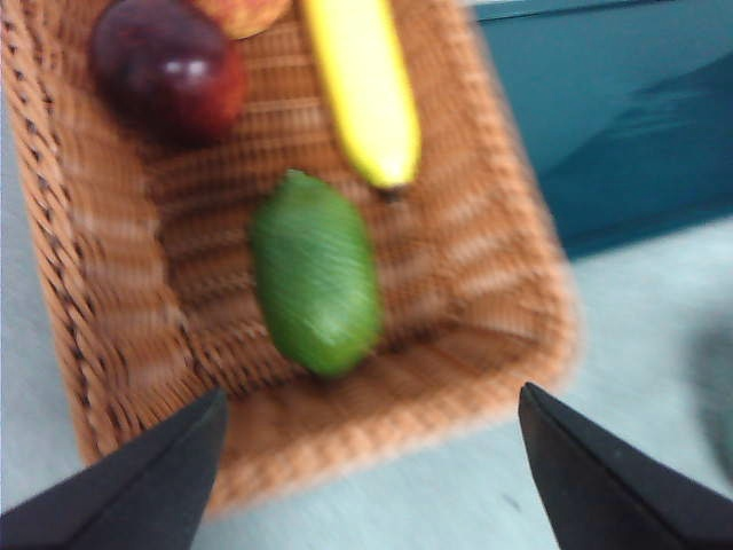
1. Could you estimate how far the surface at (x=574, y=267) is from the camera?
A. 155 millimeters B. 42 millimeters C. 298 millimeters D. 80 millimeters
C
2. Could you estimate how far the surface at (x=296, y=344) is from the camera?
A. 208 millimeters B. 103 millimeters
A
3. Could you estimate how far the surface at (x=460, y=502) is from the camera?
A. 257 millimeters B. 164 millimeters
A
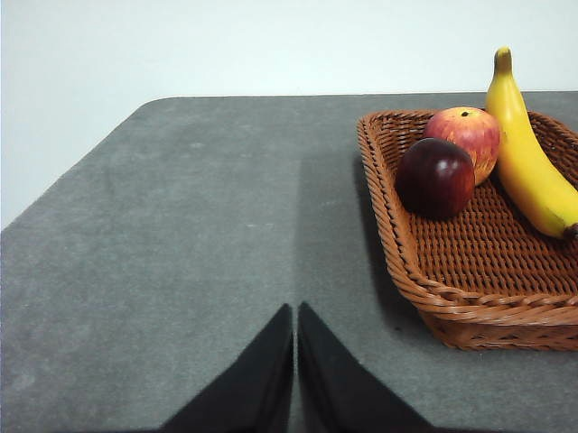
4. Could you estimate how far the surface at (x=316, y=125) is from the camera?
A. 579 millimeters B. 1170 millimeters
A
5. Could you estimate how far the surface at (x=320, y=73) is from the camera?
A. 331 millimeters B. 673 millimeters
B
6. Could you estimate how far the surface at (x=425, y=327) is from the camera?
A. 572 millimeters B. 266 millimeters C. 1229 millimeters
B
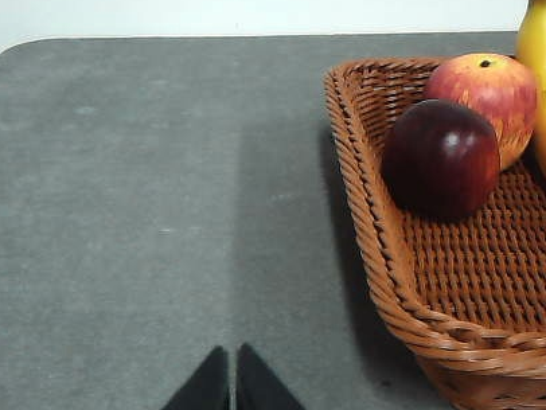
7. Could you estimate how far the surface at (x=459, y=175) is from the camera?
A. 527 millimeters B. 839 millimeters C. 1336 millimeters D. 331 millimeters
D
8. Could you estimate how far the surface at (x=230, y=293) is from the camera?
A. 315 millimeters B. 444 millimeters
A
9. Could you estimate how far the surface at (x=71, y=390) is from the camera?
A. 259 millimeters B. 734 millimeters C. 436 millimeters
A
